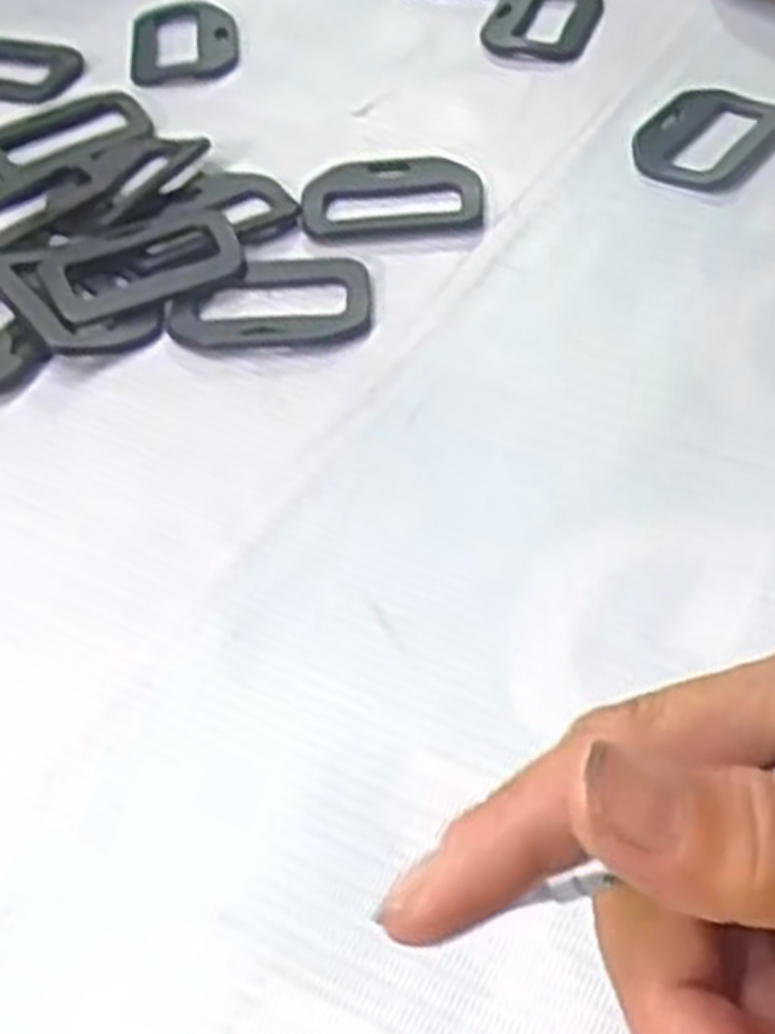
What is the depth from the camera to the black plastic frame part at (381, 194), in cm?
41.9
